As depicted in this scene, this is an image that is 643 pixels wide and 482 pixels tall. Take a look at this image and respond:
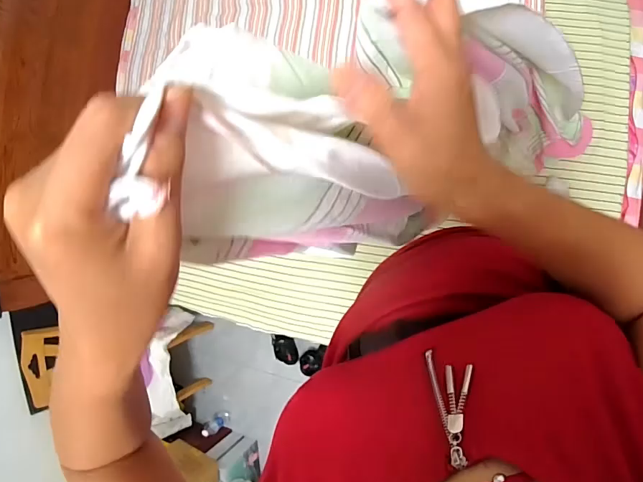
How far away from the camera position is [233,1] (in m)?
1.522

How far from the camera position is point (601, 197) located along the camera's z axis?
3.708 ft

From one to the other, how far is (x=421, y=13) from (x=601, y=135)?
1.197 metres

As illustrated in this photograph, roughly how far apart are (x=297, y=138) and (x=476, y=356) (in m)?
0.170

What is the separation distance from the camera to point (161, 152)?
0.496 ft

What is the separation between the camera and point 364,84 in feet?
0.644

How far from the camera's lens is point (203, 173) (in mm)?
198

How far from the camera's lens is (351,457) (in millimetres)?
250

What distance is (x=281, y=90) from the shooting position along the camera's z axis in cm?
26.9

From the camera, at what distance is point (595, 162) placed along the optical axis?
1.126 meters

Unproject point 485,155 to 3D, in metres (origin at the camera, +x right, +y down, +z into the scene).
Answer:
(0.095, -0.050, 0.242)

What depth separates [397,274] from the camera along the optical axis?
0.440 meters

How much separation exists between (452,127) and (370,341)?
8.39 inches

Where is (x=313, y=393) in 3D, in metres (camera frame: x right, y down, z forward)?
(-0.008, 0.116, 0.321)

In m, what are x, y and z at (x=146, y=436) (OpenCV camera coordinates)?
(-0.151, 0.162, 0.323)
